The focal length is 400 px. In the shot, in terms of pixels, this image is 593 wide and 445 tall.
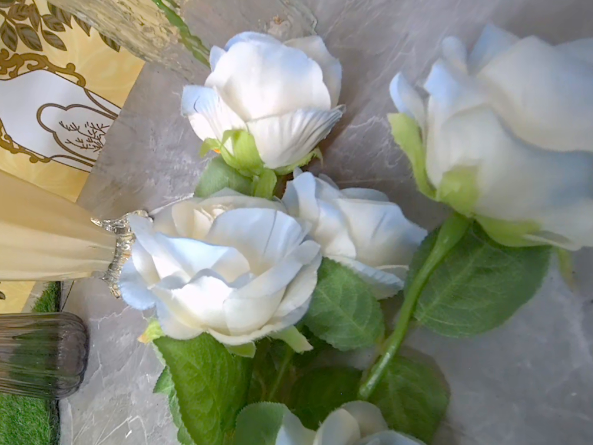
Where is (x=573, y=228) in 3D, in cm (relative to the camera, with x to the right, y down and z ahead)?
(7.4, 0.3, 12.8)

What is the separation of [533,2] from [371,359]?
0.527ft

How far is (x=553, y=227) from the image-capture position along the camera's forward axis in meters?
0.131

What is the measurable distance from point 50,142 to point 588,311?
0.628m

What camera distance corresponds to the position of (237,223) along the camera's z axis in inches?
6.05

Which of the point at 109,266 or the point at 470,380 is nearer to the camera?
the point at 470,380

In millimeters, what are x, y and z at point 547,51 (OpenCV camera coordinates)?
(66, -42, 130)

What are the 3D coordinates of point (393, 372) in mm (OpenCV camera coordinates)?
(41, 63, 183)

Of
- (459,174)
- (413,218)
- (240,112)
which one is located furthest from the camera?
(413,218)

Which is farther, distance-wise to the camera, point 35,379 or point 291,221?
point 35,379

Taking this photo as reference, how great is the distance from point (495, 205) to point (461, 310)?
0.056 metres

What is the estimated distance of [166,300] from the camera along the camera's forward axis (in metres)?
0.144

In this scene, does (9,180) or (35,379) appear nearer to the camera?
(9,180)

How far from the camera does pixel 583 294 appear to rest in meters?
0.161

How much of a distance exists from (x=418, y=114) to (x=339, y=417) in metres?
0.111

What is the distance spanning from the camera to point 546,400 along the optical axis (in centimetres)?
15.7

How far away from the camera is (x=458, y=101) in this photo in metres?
0.140

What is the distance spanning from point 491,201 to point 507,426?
3.37 inches

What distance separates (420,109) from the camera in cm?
16.4

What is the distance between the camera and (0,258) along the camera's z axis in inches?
11.04

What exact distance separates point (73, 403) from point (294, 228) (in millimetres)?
429

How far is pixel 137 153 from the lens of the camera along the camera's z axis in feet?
1.521

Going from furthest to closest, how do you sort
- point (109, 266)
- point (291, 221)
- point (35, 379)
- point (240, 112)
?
point (35, 379) > point (109, 266) > point (240, 112) > point (291, 221)
